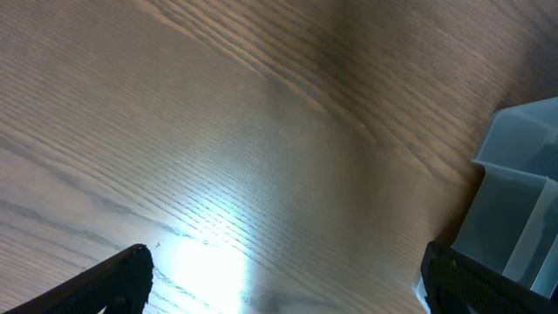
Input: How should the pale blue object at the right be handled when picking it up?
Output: Grip it gently by one of its edges or walls so that it doesn't get squeezed out of shape or tip over.
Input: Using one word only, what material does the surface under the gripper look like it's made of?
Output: Wood
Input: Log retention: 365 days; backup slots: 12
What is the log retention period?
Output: The log retention period is 365 days.
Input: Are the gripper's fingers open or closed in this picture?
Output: The gripper is open, with a wide gap between its two fingers.
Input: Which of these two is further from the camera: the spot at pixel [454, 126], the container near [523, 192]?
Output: spot at pixel [454, 126]
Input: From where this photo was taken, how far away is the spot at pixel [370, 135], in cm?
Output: 30.9
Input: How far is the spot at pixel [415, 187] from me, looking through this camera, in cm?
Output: 31.8
